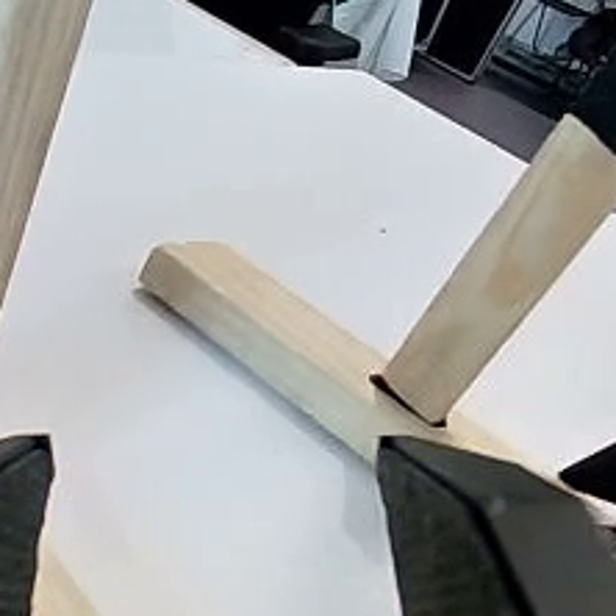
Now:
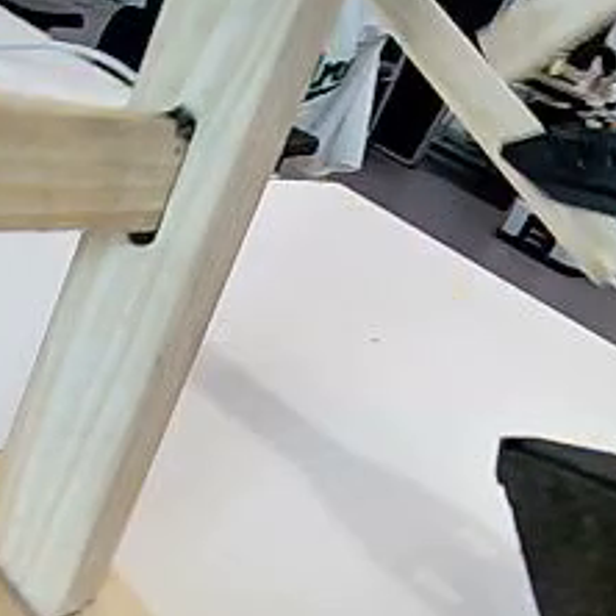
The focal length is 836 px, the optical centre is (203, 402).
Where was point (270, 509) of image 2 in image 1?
[219, 404]
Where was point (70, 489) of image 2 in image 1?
out of view
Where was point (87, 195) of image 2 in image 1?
out of view
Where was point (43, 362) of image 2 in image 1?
out of view
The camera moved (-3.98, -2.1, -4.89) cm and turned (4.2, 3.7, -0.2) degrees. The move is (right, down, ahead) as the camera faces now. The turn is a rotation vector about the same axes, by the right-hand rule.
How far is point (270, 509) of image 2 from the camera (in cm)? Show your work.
Match in image 1: (219, 404)
Lens distortion: small
Corrected for the turn = (219, 404) rotated by (-4.2, -3.7, 0.2) degrees = (165, 465)
Shift in x = 165 - 270 = -105 px
Pixels from centre = 165 - 203 = -38 px
Depth = (focal length * move right - pixels from centre * move ahead) / shift = (836 * (-3.98) - (-38) * (-4.89)) / (-105) = (-3327.28 - 185.82) / (-105) = -3513.1 / (-105) = 33.5 cm
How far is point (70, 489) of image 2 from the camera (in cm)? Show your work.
Match in image 1: out of view, so can't triangulate
Depth: about 20.9 cm
